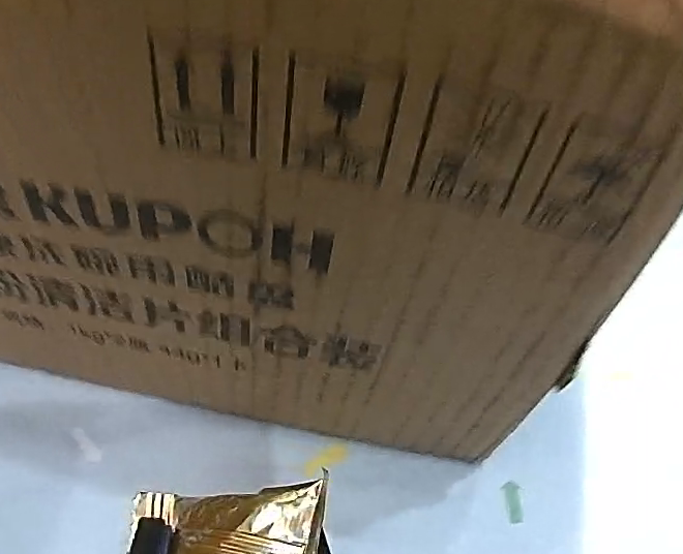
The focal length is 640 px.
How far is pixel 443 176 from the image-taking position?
4.10 inches

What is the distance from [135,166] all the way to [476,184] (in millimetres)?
60

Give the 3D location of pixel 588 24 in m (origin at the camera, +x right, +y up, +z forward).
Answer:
(0.035, 0.035, 0.078)

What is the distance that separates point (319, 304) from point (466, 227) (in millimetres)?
40

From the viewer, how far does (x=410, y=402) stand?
0.167m

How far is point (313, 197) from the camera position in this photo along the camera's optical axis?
112mm

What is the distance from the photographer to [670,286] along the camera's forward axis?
0.852ft

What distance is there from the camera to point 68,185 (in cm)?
11.7

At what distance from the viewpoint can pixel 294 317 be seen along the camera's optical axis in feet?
0.470

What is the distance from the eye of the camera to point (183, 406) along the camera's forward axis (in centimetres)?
19.4

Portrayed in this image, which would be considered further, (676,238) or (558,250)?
(676,238)

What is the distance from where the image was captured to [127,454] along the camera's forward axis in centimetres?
18.2

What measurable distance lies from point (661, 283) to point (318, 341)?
0.610 ft

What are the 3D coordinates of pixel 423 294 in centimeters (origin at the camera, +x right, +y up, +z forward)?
(1.7, -0.3, 12.9)

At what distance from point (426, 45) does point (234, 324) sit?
0.281ft

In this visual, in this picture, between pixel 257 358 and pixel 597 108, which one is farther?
pixel 257 358

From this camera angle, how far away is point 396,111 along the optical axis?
0.095m

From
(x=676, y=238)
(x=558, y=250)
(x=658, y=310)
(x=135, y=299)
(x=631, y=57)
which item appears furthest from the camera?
(x=676, y=238)

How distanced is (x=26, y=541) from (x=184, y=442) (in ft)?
0.191

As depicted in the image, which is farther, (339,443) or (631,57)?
(339,443)

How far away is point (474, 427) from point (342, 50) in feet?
0.389

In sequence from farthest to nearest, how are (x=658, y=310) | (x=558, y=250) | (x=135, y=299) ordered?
(x=658, y=310) > (x=135, y=299) > (x=558, y=250)

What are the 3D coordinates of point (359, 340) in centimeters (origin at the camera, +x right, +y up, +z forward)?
(0.4, -1.4, 14.6)
